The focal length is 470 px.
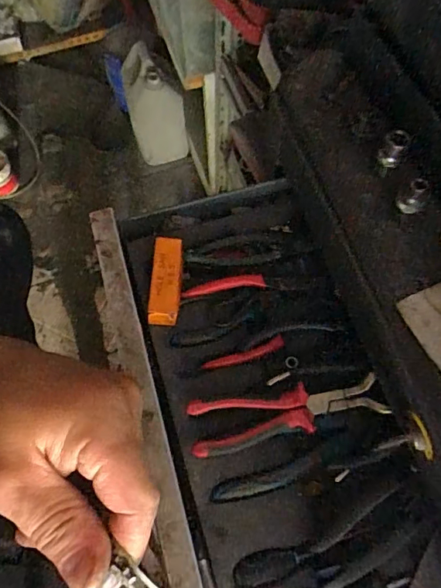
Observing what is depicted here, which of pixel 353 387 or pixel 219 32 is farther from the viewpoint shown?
pixel 219 32

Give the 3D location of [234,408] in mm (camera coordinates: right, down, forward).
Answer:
(12, 96, 393)

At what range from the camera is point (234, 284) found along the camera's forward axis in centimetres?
44.9

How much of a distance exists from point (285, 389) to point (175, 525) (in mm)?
141

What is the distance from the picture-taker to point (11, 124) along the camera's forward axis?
1601 millimetres

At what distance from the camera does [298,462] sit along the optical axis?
0.396 m

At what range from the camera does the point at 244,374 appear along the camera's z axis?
42.6 centimetres

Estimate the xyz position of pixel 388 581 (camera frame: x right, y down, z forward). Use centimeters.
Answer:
(13.0, 22.3, 36.1)

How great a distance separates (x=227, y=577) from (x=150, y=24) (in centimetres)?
181.6

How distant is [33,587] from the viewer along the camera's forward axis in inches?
9.97

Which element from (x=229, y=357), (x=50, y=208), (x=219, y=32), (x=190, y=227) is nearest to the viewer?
(x=229, y=357)

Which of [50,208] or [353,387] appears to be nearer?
[353,387]

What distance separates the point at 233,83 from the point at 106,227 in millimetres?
727

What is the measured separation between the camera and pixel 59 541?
0.641ft

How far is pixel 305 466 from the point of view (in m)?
0.395

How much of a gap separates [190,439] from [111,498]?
203mm

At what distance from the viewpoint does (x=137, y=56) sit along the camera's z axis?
150.0 centimetres

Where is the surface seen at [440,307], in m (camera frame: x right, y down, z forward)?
(0.160, 0.010, 0.339)

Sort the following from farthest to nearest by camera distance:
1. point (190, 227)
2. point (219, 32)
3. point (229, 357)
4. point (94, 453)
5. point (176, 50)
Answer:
1. point (176, 50)
2. point (219, 32)
3. point (190, 227)
4. point (229, 357)
5. point (94, 453)

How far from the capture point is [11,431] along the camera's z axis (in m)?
0.195

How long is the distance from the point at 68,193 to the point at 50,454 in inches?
64.82

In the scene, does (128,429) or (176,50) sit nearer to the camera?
(128,429)

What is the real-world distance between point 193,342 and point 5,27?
78.89 inches
